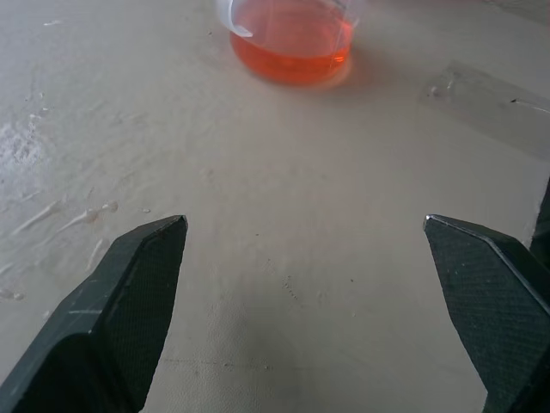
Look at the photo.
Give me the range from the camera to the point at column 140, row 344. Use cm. 6.8 centimetres
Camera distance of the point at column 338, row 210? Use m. 0.150 metres
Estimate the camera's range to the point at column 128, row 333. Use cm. 6.3 centimetres
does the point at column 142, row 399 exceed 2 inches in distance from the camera Yep
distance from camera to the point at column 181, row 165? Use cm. 15.2 centimetres
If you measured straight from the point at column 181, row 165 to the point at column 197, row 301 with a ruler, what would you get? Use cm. 6.4 centimetres
